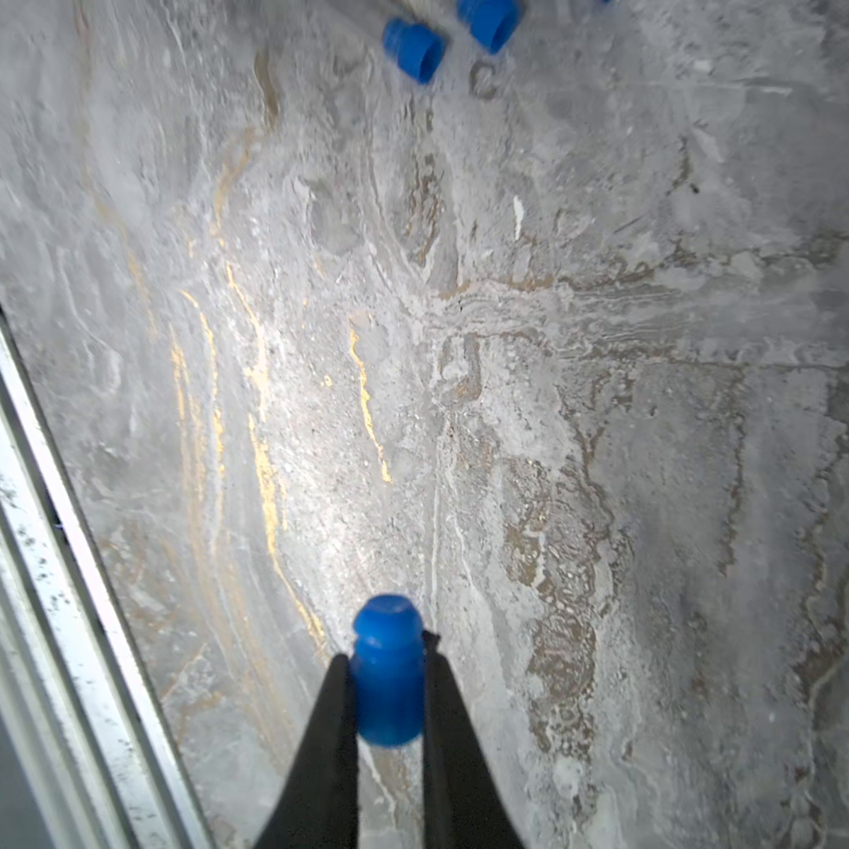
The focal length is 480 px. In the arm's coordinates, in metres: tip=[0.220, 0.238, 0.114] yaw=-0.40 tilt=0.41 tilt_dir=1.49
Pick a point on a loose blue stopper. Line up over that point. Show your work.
Loose blue stopper: at (387, 680)
Spot straight below the gripper: (405, 687)
Error right in the picture: about -0.002 m
Error up in the picture: about 0.008 m
Picture right, in the arm's axes = (cos(yaw), sin(yaw)) = (cos(-0.40), sin(-0.40)) = (0.921, -0.389)
Picture up, in the arm's axes = (-sin(yaw), cos(yaw)) = (0.389, 0.921)
Move = error right * picture right + error up * picture up = -0.002 * (0.921, -0.389) + 0.008 * (0.389, 0.921) = (0.001, 0.008) m
Target = tip + move = (0.220, 0.238) + (0.001, 0.008) = (0.221, 0.246) m
Length of the move = sqrt(0.001^2 + 0.008^2) = 0.008 m
Lined up before moving (within 0.02 m)? 0.008 < 0.02, so yes
